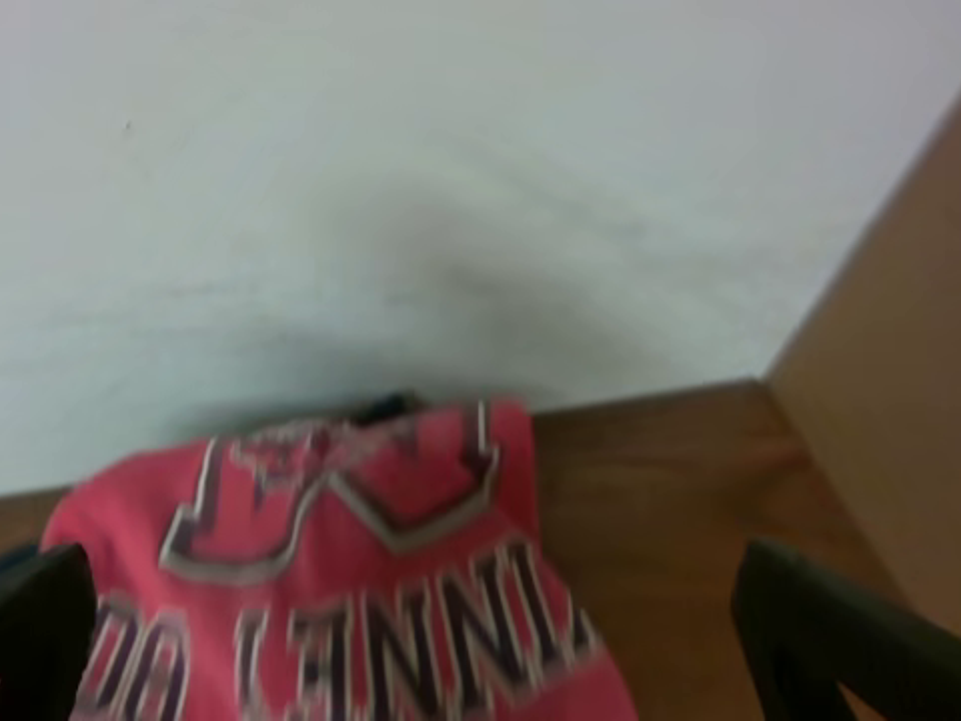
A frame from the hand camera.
- sideways offset the T-shirt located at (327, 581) vs gripper
(Unit: millimetres) A rough figure will do. Just the number. Positive means right.
= -31
- Distance of the T-shirt from the lens? (Unit: millimetres) A rough figure will do. Just the number.
= 240
